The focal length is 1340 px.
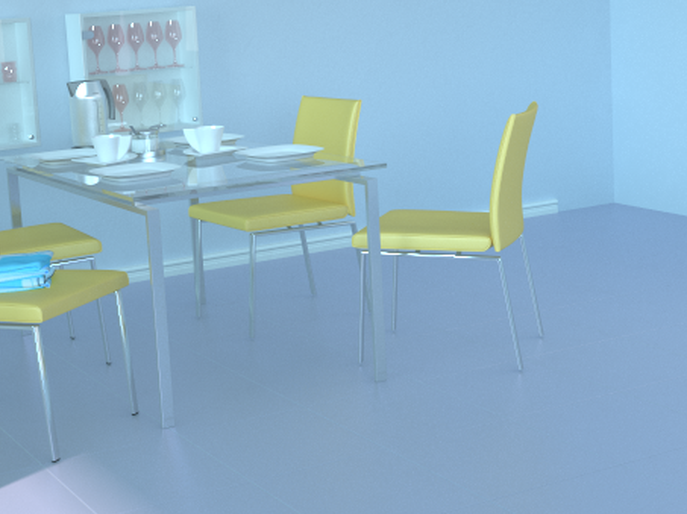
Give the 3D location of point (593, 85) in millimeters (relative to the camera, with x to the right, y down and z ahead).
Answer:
(1115, -769, 6089)

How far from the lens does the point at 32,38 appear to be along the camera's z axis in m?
4.73

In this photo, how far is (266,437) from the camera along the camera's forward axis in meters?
3.27

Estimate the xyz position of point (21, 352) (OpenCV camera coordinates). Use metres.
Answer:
(-1.00, 0.30, 4.13)

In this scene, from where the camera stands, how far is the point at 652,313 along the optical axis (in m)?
4.27

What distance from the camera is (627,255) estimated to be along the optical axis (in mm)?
5116

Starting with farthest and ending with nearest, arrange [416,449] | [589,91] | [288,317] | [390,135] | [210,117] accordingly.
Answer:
1. [589,91]
2. [390,135]
3. [210,117]
4. [288,317]
5. [416,449]

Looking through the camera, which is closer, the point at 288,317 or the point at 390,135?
the point at 288,317

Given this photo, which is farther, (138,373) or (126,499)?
(138,373)

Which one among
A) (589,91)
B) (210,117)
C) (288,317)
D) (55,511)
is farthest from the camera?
(589,91)

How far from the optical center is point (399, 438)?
3221 millimetres

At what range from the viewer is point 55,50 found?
4.78 metres

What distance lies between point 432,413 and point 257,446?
472 mm

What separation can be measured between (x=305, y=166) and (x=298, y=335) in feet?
2.46

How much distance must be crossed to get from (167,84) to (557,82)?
6.38 feet

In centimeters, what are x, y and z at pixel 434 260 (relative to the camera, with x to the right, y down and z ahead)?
(35, 1, 520)

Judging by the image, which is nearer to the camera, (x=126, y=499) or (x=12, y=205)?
(x=126, y=499)

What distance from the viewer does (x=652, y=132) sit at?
5948mm

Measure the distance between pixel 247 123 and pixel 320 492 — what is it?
8.38 feet

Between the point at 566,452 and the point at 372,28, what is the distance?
2.75 m

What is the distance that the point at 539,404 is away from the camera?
11.3 ft

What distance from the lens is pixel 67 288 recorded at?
3239 mm

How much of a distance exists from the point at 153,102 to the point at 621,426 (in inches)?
90.1
